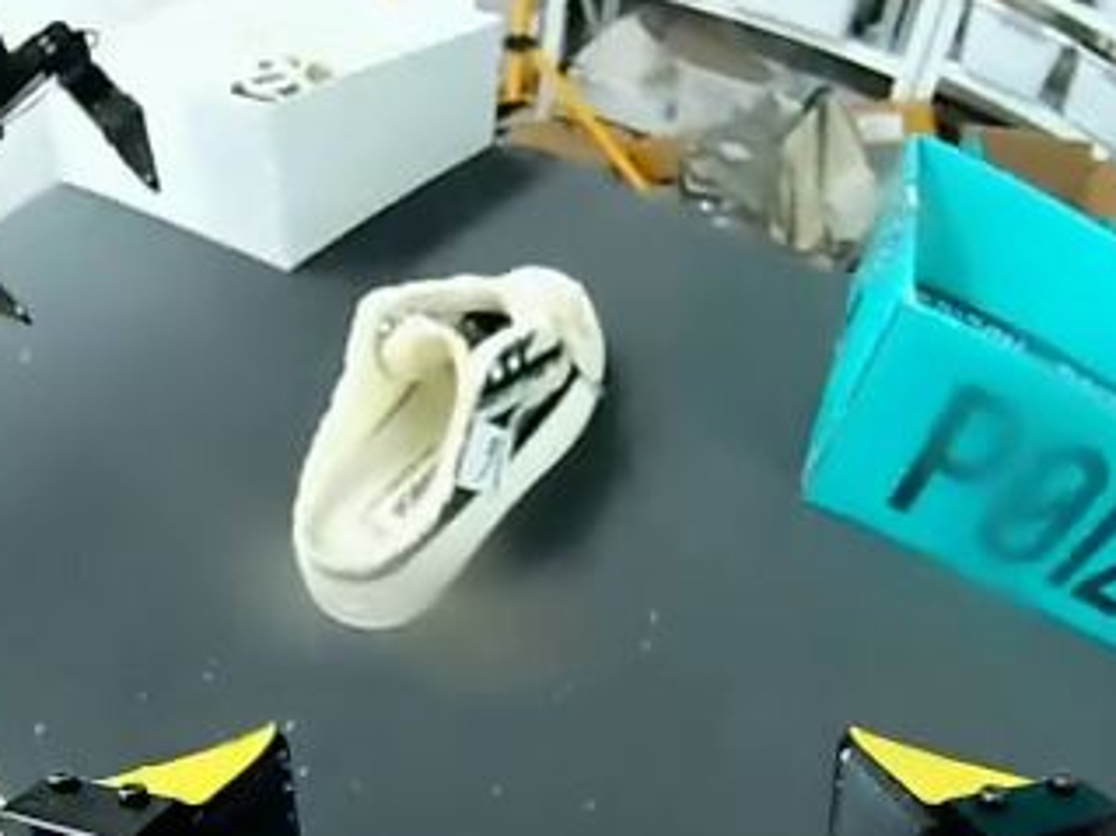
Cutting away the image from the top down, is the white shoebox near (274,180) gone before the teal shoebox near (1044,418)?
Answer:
yes
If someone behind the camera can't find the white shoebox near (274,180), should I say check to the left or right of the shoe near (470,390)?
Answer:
left
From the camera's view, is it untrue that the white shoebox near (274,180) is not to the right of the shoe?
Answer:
no
